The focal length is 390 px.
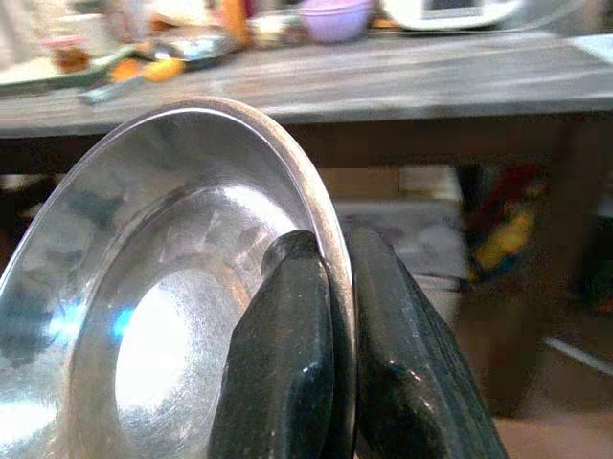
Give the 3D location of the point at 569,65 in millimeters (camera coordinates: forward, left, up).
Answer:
(497, -338, 210)

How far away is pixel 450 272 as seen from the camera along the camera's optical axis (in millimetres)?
862

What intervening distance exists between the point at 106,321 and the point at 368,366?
149mm

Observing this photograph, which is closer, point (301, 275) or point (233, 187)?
point (301, 275)

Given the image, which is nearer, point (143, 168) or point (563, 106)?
point (143, 168)

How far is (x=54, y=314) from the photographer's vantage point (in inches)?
6.62

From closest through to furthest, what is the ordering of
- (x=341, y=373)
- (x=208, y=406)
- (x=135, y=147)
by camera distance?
(x=341, y=373), (x=208, y=406), (x=135, y=147)

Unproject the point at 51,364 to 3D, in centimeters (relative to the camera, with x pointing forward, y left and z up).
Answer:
(16.4, 10.9, -5.8)

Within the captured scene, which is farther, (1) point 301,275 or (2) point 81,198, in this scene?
(2) point 81,198

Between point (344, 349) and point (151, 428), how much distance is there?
10.6cm

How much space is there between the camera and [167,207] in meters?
0.170

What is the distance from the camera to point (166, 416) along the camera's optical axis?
136 millimetres

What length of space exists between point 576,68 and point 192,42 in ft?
1.983

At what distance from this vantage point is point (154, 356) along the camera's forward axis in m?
0.151

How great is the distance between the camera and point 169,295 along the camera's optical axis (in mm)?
158

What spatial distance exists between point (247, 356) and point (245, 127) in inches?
2.71

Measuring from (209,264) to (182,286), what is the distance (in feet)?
0.052

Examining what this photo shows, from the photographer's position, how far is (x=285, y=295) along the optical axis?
69 millimetres

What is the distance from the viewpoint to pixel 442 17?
715 mm

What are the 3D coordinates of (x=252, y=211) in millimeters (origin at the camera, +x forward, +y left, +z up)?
(141, 20, 6)

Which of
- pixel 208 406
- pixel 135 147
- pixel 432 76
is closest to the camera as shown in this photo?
pixel 208 406

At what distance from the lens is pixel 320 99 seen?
491 mm

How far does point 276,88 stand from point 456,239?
22.84 inches
